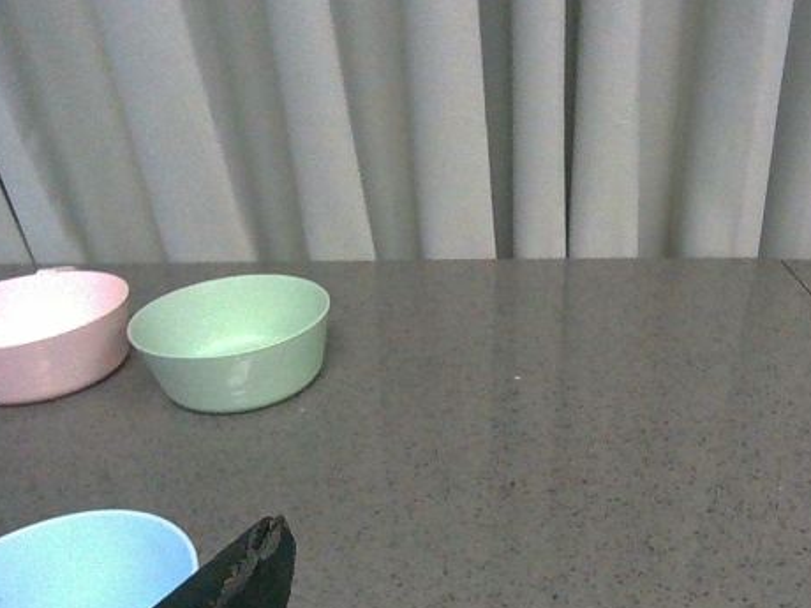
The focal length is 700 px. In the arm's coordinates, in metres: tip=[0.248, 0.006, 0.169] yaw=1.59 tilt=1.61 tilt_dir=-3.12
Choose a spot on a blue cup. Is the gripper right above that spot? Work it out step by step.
Blue cup: pixel (27, 607)
Where the gripper would land: below the picture
Offset right in the picture ≈ -0.157 m
Offset up in the picture ≈ 0.076 m
Picture right, in the arm's axes = (cos(yaw), sin(yaw)) = (cos(1.59), sin(1.59)) = (-0.019, 1.000)
Picture up, in the arm's axes = (-sin(yaw), cos(yaw)) = (-1.000, -0.019)
Move = offset right * picture right + offset up * picture up = -0.157 * (-0.019, 1.000) + 0.076 * (-1.000, -0.019) = (-0.073, -0.158) m
New position = tip + move = (0.248, 0.006) + (-0.073, -0.158) = (0.175, -0.152) m
Length of the move = sqrt((-0.073)^2 + (-0.158)^2) = 0.174 m
Lined up (within 0.02 m)? 0.174 >= 0.02, so no
